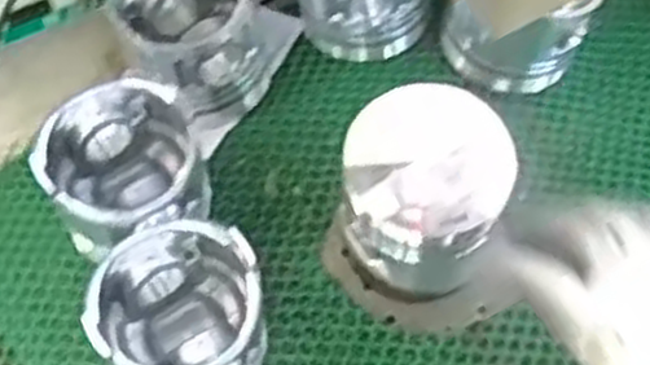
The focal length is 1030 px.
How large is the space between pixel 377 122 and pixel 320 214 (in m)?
0.11

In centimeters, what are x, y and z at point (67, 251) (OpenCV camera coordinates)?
(-15.7, 4.2, 62.7)

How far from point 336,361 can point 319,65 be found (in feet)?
0.69

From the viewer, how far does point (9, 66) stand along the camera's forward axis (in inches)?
28.94

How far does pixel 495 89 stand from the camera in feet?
2.28

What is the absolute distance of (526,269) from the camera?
458mm

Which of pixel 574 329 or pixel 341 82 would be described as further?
pixel 341 82

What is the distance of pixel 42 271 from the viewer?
2.049ft

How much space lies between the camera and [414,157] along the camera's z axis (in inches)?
21.50

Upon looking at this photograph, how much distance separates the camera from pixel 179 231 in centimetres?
56.4

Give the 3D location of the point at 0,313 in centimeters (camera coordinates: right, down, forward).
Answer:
(-19.4, 7.9, 61.4)

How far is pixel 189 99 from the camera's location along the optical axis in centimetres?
67.2

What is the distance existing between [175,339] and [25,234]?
0.12 meters

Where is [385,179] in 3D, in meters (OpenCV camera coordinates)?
(0.031, -0.002, 0.534)

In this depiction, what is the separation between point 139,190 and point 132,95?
6.4 centimetres

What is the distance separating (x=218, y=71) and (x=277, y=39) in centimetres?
7.2

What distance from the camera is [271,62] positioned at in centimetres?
69.9

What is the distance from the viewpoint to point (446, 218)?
530 mm

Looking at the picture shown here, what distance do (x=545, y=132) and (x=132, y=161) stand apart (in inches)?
10.41
